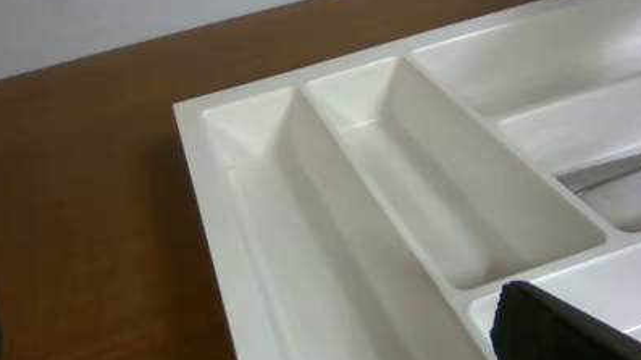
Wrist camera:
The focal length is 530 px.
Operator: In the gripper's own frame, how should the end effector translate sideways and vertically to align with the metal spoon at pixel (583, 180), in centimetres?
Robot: 20.2 centimetres right; 9.5 centimetres down
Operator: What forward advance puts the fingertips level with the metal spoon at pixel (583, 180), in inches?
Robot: 7.8 inches
